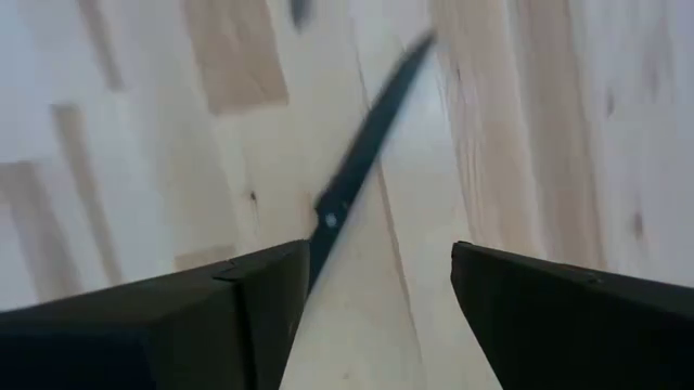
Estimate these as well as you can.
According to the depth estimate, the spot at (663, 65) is 20.2 centimeters from the camera.
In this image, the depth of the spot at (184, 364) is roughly 4.5 centimeters.
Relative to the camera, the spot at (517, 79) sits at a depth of 20.2 centimeters.
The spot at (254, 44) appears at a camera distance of 19.7 centimeters.
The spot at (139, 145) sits 20.4 centimeters from the camera.
